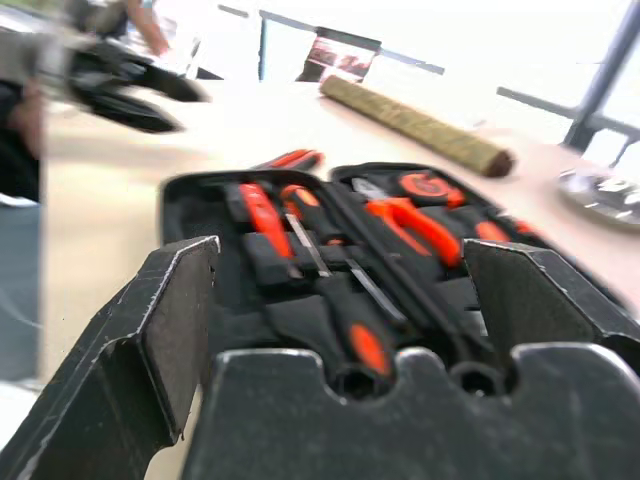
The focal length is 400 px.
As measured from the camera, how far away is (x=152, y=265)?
2.85 inches

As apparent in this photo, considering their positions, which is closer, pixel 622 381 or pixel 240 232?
pixel 622 381

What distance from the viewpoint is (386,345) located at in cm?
21.3

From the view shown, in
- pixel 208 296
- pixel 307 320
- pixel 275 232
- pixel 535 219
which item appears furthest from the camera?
pixel 535 219

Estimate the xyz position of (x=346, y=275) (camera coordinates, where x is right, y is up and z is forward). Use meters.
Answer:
(0.019, -0.027, 0.268)

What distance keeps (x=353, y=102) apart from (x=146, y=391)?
676mm

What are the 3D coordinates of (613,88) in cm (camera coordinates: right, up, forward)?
(61.5, 30.7, 81.9)

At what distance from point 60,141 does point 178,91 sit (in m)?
0.138

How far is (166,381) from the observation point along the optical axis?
6.4 cm

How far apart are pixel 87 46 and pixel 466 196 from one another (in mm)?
378

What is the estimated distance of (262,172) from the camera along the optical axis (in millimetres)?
361

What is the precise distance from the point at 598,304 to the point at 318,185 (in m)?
0.308

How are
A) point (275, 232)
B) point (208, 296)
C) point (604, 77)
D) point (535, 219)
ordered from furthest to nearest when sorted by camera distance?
point (604, 77), point (535, 219), point (275, 232), point (208, 296)

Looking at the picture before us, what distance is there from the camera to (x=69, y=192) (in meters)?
0.336

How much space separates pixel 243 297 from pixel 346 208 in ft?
0.402

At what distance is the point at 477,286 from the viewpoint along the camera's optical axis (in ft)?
0.317

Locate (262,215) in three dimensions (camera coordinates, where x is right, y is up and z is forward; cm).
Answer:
(-4.2, 1.6, 30.4)

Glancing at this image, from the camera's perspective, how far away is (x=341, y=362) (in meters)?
0.201

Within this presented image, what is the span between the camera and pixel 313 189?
1.186ft

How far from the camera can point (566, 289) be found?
6.4 cm

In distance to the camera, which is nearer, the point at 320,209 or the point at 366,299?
the point at 366,299

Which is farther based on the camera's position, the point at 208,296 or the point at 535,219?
the point at 535,219

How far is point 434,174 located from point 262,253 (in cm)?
23.6
